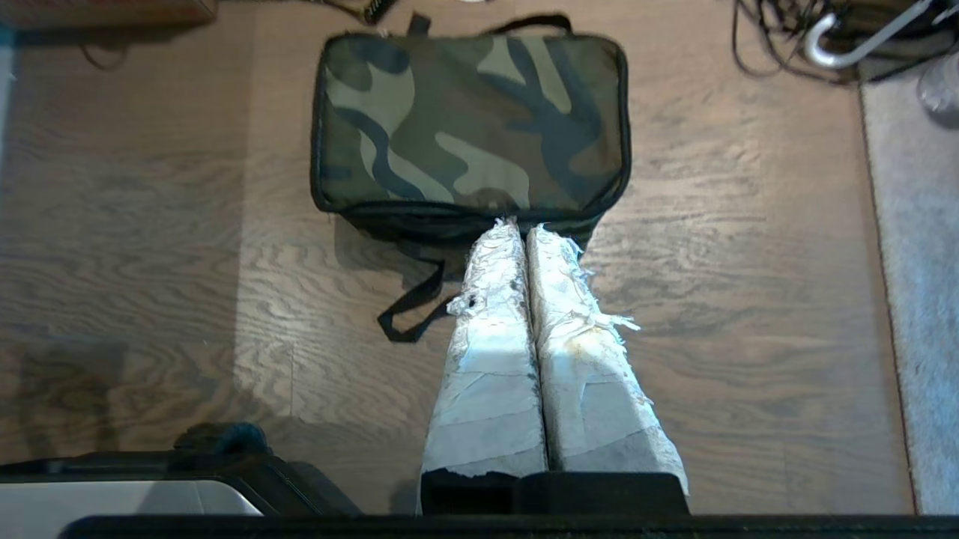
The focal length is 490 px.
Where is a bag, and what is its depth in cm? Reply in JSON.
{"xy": [473, 124], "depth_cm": 47.7}
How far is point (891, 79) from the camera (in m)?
0.630
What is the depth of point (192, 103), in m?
0.682
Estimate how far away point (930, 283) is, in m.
0.604
